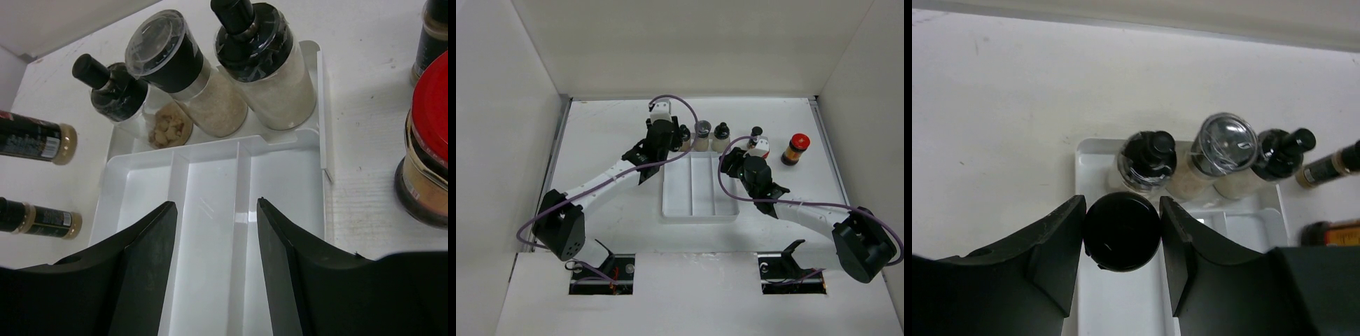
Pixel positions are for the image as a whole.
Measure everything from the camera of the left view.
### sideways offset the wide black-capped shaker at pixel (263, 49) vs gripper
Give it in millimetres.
33 right

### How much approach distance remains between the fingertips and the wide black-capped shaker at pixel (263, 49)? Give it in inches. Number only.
4.4

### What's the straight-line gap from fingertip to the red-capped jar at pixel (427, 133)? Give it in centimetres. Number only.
10.2

